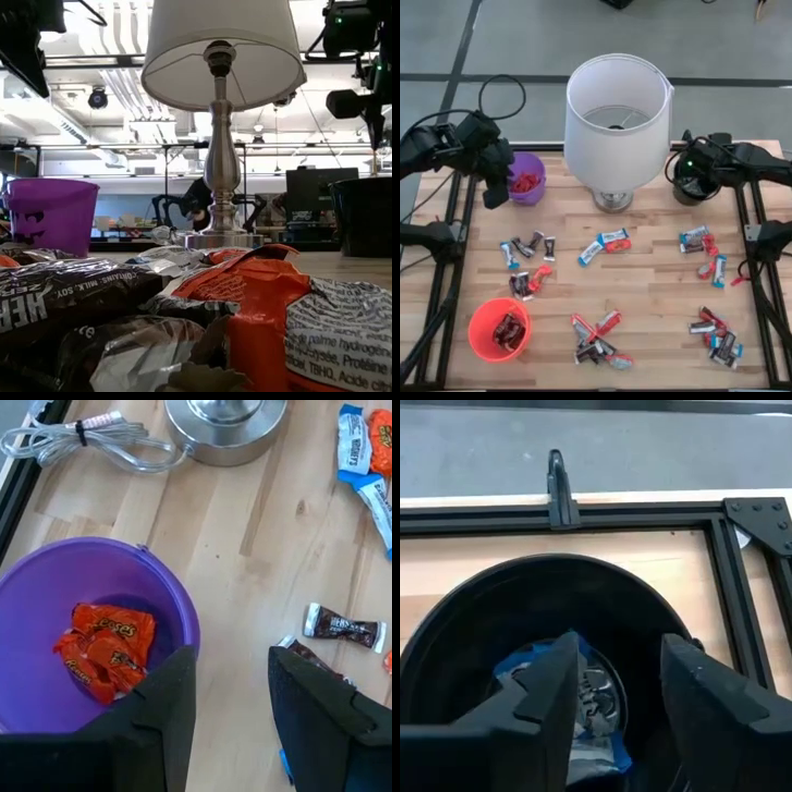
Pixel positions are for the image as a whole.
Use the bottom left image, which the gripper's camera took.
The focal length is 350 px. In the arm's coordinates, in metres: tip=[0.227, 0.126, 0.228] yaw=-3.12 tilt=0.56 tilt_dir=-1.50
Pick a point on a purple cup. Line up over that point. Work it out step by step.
Purple cup: at (12, 618)
Where the gripper would land: (221, 670)
Gap right in the picture: about -0.154 m
Gap up in the picture: about 0.037 m
Picture right, in the arm's axes = (cos(yaw), sin(yaw)) = (cos(-3.12), sin(-3.12)) = (-1.000, -0.022)
Picture up, in the arm's axes = (-sin(yaw), cos(yaw)) = (0.022, -1.000)
Move = gap right * picture right + gap up * picture up = -0.154 * (-1.000, -0.022) + 0.037 * (0.022, -1.000) = (0.155, -0.034) m
Goal = tip + move = (0.227, 0.126) + (0.155, -0.034) = (0.382, 0.092) m
Length of the move = sqrt(0.155^2 + (-0.034)^2) = 0.159 m
Already lined up (within 0.02 m)? 0.159 >= 0.02, so no
